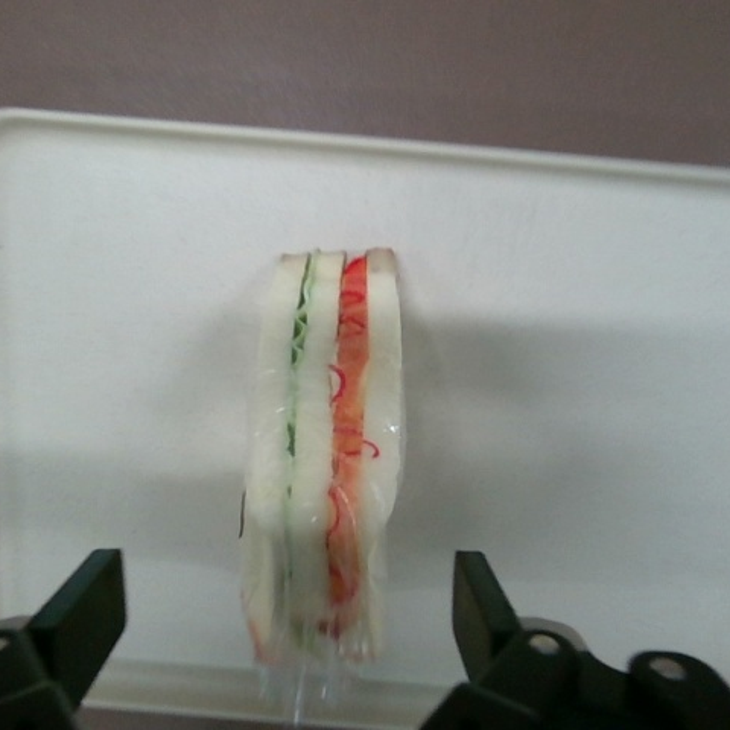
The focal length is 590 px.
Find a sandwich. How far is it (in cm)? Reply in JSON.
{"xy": [318, 457], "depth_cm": 17.5}
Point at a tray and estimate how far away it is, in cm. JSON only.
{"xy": [577, 304], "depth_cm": 24.2}
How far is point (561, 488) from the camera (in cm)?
26.1
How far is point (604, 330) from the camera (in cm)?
24.4
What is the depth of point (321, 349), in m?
0.192
